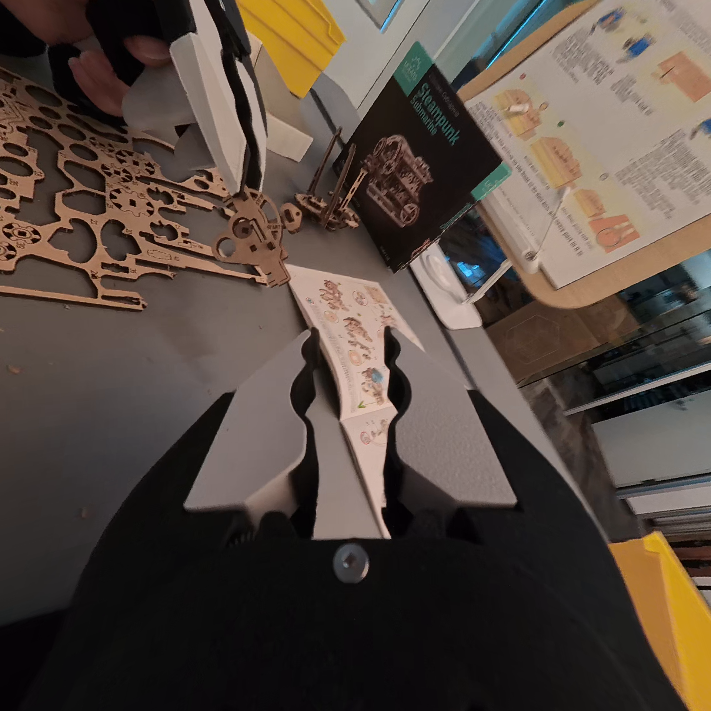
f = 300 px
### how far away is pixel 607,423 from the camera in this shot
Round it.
That's 385 cm.

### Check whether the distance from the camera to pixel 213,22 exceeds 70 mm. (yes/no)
yes

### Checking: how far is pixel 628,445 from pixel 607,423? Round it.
40 cm or so.

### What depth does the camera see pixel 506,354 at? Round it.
264 cm, roughly.

